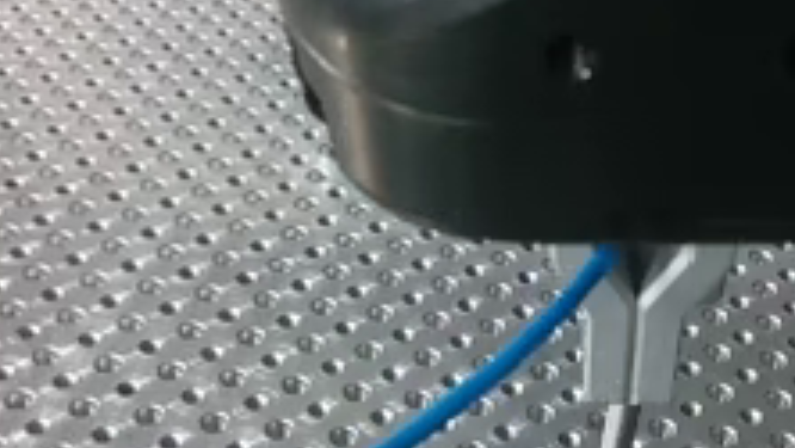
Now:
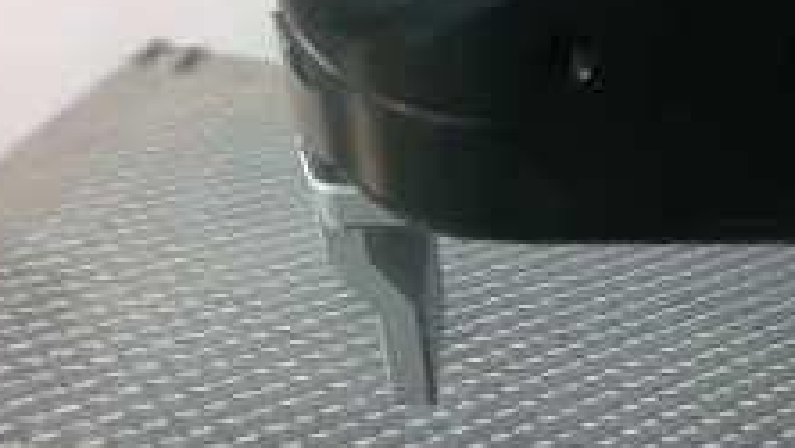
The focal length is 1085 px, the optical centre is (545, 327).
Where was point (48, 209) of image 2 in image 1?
out of view
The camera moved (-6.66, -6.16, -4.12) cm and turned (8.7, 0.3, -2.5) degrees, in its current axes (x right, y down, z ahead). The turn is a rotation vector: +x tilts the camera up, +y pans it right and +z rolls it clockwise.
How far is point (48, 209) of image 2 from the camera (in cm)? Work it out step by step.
Match in image 1: out of view, so can't triangulate
Depth ≈ 63.1 cm
